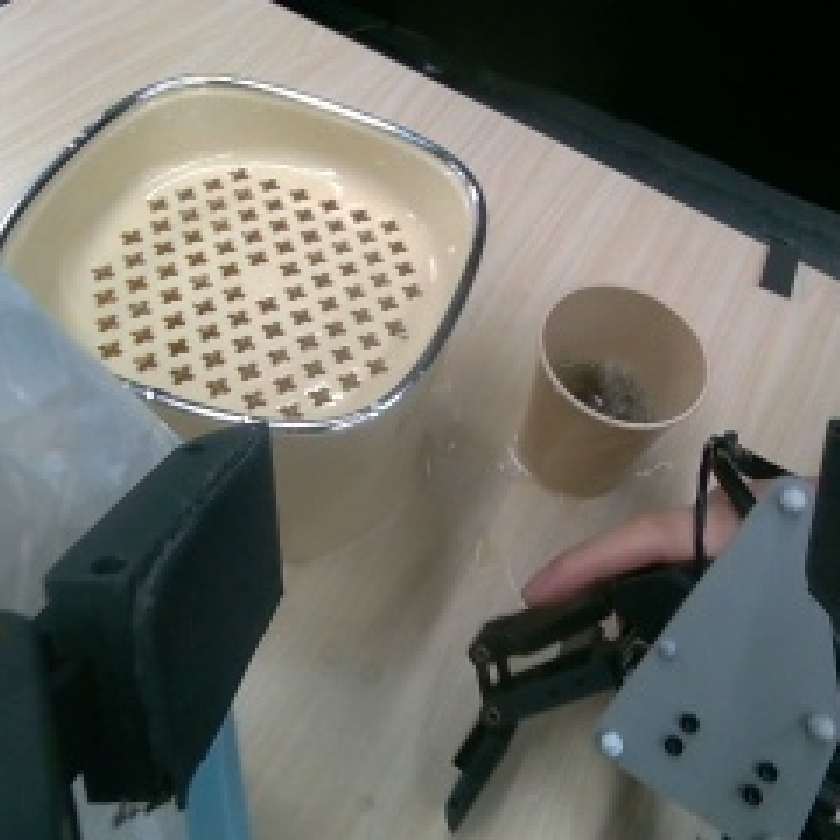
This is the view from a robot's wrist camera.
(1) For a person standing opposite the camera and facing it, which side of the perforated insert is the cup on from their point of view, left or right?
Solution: Left
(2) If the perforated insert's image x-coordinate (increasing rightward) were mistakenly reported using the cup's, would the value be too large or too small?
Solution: Too large
